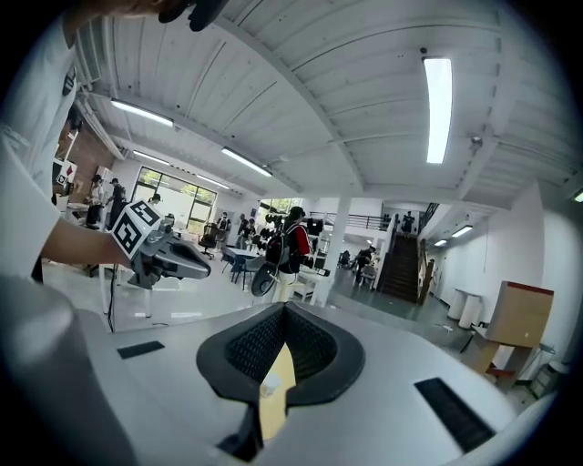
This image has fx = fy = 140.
How far would I have to move to get from the spot at x=396, y=168 to the spot at x=359, y=183 in a straight line? (Unit: m)
Straight line: 0.80 metres.
Estimate the camera's range to the spot at x=199, y=284. (Unit: m)
Roughly 2.26 metres from the viewpoint.
Distance between the spot at x=239, y=126 and the spot at x=161, y=247 please
(Unit: m)
roughly 2.64 metres
How far does the spot at x=237, y=299 lie from the point of view of this shot? (Unit: m)
2.18 metres.
Find the depth of the spot at x=359, y=183. (Unit: m)
Maybe 2.61 metres.
What's the range from the camera to the spot at x=161, y=247? (Unit: m)
It's about 0.20 metres away.
Find the depth of the spot at x=396, y=168. (Unit: m)
I'd estimate 1.97 metres.
Distance of the spot at x=237, y=299 relative to the spot at x=332, y=248? (Unit: m)
Close to 2.29 metres.
